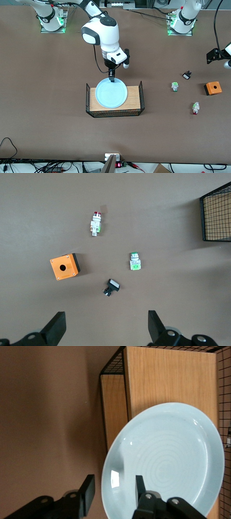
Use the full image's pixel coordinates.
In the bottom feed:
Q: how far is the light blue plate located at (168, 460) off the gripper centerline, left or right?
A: Just about 0.070 m right.
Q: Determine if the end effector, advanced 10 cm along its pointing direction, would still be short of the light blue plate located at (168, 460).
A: No.
